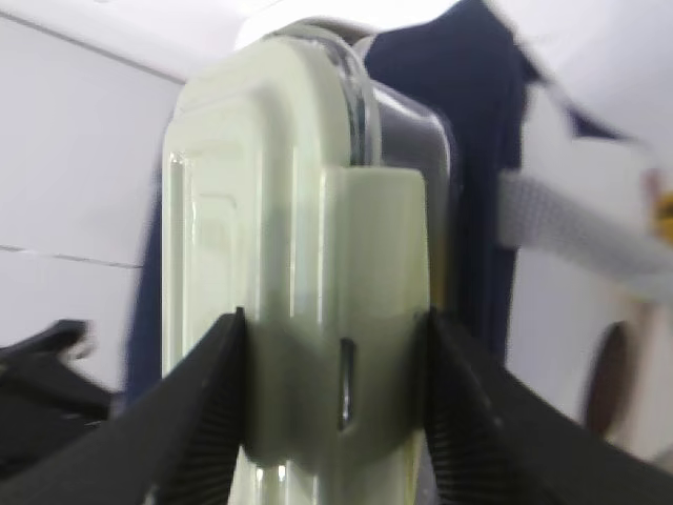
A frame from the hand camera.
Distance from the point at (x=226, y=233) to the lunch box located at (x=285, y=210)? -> about 0.03 m
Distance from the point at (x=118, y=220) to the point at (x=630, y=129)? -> about 0.92 m
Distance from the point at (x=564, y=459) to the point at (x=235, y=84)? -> about 0.10 m
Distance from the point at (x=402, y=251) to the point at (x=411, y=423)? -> about 0.03 m
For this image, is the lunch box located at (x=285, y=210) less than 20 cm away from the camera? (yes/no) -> yes
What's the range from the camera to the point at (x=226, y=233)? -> about 0.12 m
